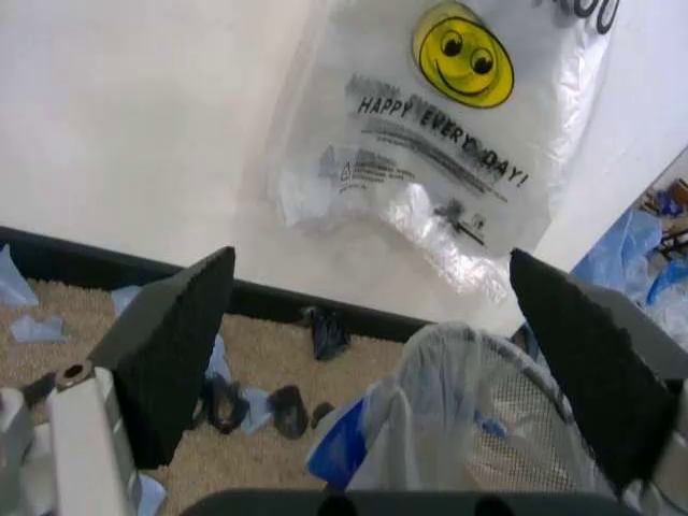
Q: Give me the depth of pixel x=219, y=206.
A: About 42.7 centimeters.
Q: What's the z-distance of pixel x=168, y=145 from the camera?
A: About 36.9 centimeters.
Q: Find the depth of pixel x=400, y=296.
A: About 60.7 centimeters.
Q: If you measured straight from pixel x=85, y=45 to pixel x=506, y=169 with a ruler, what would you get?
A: About 43.2 centimeters.
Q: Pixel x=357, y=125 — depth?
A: About 37.1 centimeters.
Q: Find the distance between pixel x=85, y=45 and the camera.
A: About 30.3 centimeters.
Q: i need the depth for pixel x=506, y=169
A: About 40.1 centimeters.
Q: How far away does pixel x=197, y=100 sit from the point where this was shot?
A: About 35.1 centimeters.
